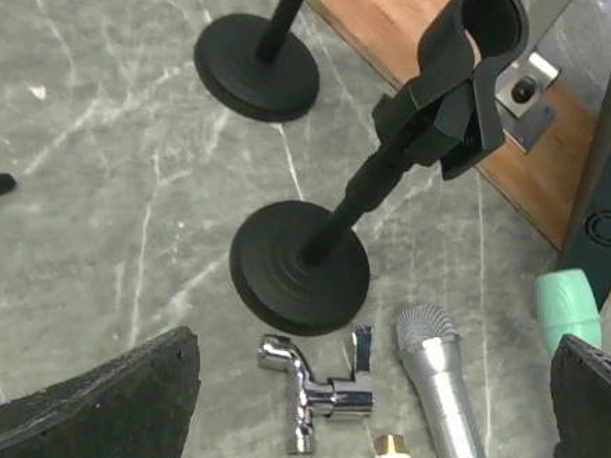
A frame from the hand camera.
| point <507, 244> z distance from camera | 0.569 m |
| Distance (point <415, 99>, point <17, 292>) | 0.273 m |
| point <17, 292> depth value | 0.391 m |
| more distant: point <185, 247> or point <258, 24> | point <258, 24> |
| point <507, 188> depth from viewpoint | 0.598 m |
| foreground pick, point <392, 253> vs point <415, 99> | point <415, 99> |
